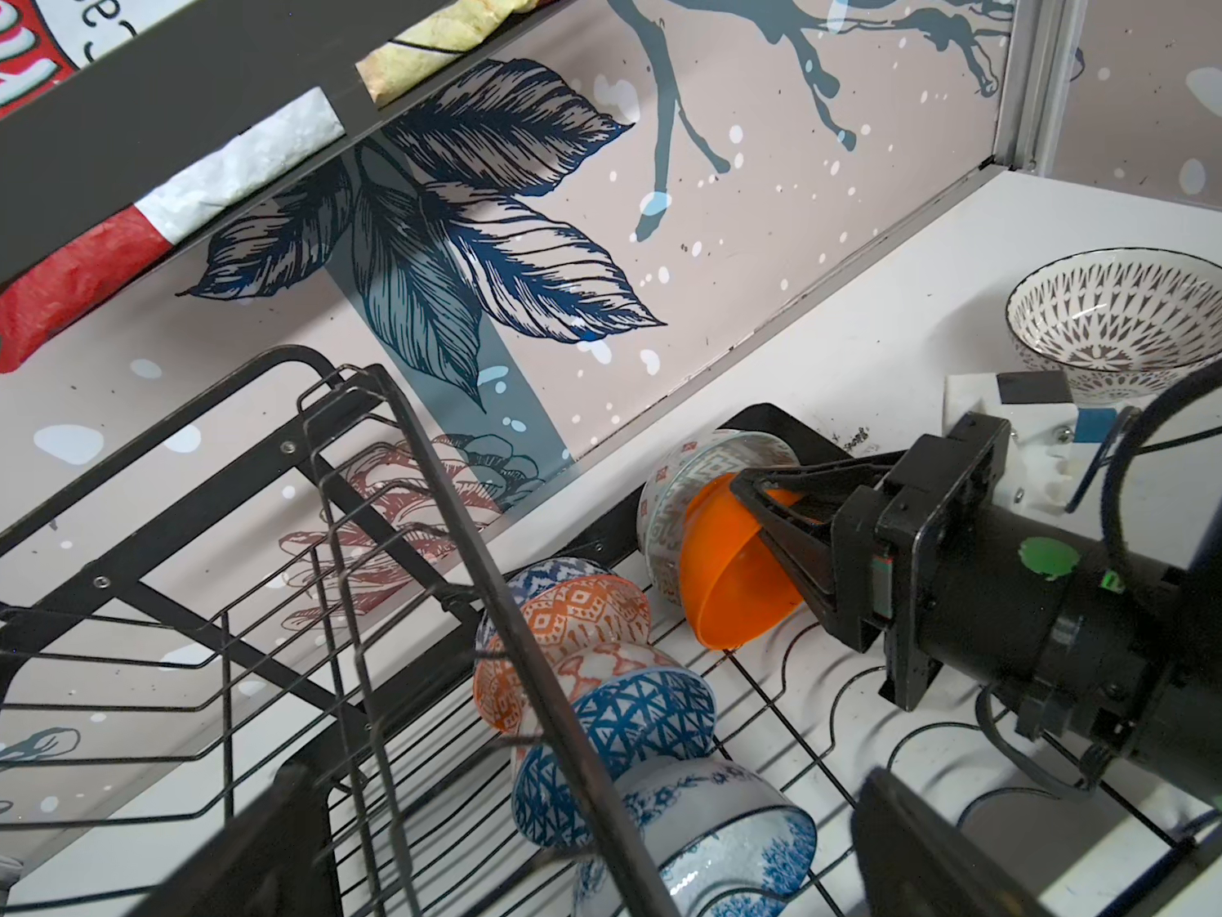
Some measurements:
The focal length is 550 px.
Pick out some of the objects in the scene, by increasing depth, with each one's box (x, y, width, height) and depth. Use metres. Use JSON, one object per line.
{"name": "blue patterned bowl", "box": [511, 667, 205, 180], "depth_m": 0.261}
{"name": "orange patterned bowl", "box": [473, 575, 178, 159], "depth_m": 0.302}
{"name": "blue patterned bowl", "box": [475, 557, 137, 94], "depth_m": 0.312}
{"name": "gray patterned bowl", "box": [637, 429, 161, 175], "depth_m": 0.334}

